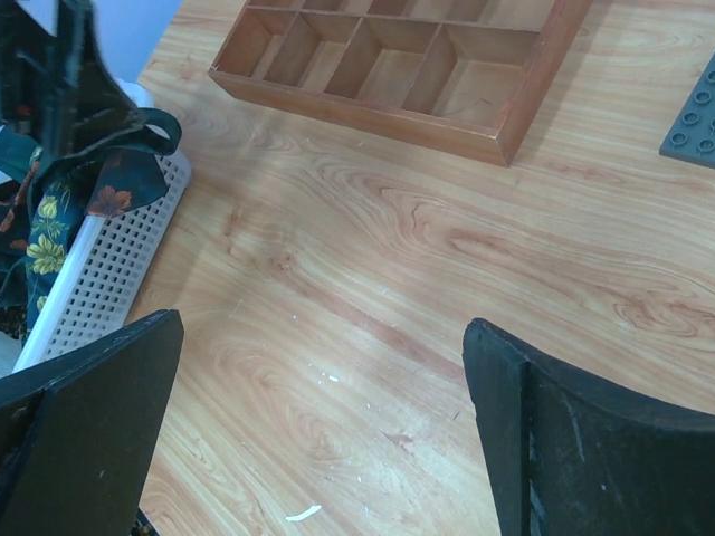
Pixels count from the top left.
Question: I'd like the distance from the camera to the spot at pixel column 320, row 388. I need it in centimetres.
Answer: About 40.2 cm

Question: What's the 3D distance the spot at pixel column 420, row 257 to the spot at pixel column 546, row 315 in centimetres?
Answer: About 10.7 cm

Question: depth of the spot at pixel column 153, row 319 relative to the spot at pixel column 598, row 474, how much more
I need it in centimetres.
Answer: About 6.6 cm

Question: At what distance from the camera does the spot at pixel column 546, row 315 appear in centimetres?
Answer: About 33.9 cm

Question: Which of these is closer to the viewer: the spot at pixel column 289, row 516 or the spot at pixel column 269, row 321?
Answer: The spot at pixel column 289, row 516

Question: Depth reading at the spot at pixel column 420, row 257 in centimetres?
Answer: About 39.5 cm

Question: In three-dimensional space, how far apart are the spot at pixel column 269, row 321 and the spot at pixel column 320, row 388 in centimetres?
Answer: About 8.4 cm

